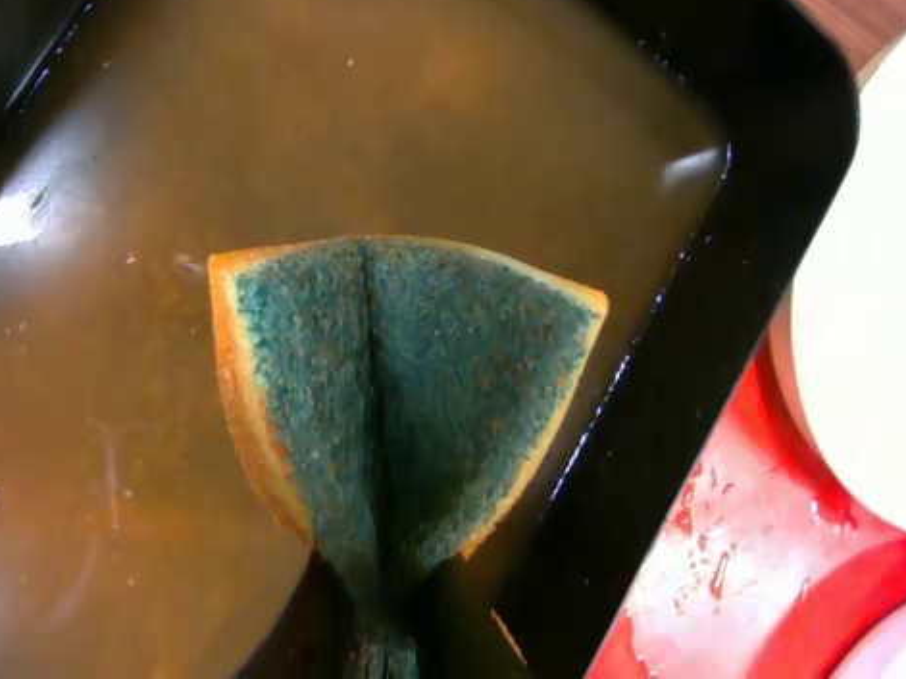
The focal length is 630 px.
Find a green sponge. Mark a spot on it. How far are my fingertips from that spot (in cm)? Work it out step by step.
Where the fingertips would meet: at (384, 556), depth ≈ 9.5 cm
Green sponge: at (408, 343), depth ≈ 8.4 cm
Ahead = object depth − fingertip depth = 8.4 − 9.5 = -1.1 cm
Right of the fingertips ≈ 0.3 cm
Down from the fingertips ≈ -3.3 cm
Straight-line distance = √(ahead² + right² + down²) = √((-1.1)² + 0.3² + (-3.3)²) = 3.5 cm
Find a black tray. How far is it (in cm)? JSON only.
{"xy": [737, 45], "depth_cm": 16.7}
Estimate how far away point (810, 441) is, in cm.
21.1
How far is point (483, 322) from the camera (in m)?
0.084
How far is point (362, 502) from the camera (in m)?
0.078
